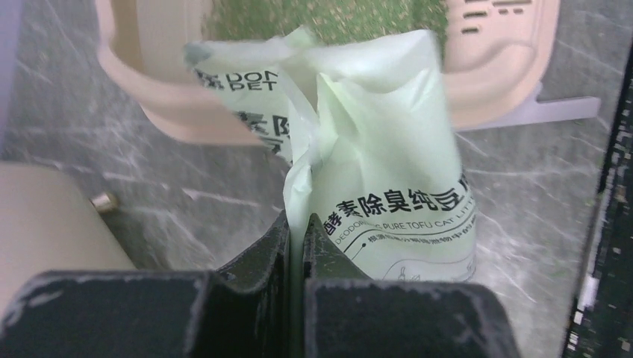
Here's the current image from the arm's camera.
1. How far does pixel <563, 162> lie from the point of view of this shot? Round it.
0.31 m, roughly.
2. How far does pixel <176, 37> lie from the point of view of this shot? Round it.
0.35 m, roughly.
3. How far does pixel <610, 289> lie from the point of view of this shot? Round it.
0.31 m, roughly.
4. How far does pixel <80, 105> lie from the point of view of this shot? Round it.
0.41 m, roughly.
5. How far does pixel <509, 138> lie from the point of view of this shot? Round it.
0.32 m, roughly.
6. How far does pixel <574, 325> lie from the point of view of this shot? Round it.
0.31 m, roughly.
